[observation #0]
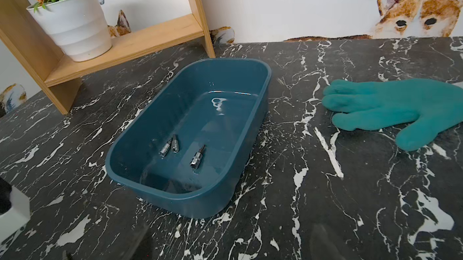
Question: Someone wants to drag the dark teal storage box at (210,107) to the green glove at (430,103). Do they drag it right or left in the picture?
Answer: right

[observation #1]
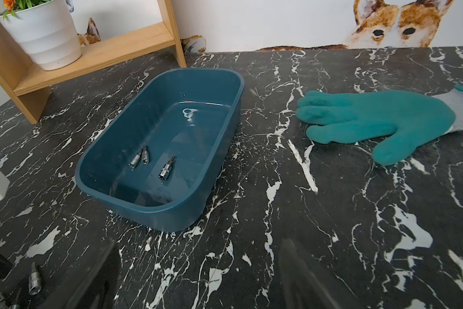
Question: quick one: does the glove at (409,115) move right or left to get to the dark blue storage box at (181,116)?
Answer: left

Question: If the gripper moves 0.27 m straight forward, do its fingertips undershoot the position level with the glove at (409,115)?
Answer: no

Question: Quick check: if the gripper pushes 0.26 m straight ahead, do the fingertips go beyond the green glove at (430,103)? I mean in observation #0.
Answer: yes

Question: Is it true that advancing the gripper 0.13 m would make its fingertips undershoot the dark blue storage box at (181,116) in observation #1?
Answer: yes

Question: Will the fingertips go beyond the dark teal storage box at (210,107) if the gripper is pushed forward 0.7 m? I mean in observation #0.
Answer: yes

